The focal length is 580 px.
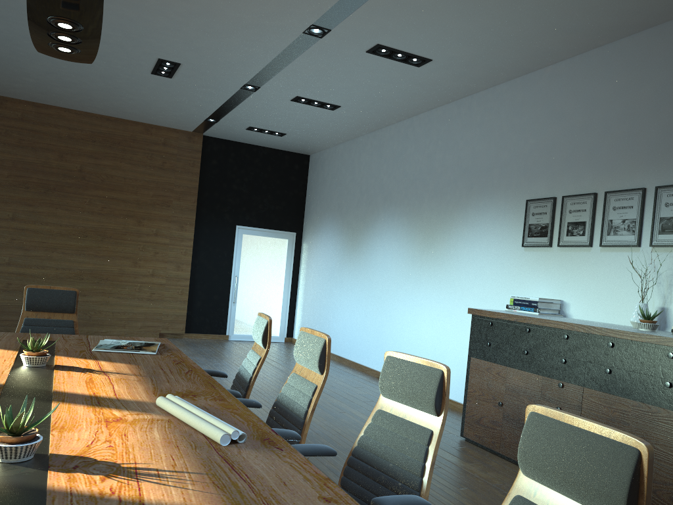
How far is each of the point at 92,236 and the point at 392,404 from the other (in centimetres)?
855

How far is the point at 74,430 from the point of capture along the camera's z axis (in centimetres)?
205

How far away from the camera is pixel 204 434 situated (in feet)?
7.03

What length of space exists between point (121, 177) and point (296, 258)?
3.50 metres

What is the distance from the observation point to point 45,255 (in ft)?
31.1

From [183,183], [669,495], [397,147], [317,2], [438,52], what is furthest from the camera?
[183,183]

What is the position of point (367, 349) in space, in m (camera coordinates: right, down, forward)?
(0.47, 1.05, 8.74)

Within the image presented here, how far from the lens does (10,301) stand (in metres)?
9.30

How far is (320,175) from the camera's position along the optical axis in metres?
10.9

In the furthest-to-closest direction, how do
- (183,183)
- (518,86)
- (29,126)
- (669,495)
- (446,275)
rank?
(183,183), (29,126), (446,275), (518,86), (669,495)

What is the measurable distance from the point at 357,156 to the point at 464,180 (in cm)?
300

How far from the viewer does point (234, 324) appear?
11.0 m

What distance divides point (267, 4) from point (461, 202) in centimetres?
318

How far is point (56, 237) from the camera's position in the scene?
9537 millimetres

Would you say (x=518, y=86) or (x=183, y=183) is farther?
(x=183, y=183)

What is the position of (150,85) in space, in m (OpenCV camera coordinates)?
(-2.48, -2.60, 7.79)

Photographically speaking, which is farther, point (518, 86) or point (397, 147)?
point (397, 147)

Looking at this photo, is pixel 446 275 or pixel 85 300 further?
pixel 85 300

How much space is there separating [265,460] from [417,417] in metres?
0.72

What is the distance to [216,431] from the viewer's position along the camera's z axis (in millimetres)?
2067

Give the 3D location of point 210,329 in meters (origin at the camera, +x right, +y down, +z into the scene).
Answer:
(-2.33, 0.92, 10.80)

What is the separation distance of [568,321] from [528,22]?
2.54 meters

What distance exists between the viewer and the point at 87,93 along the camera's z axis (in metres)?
8.48
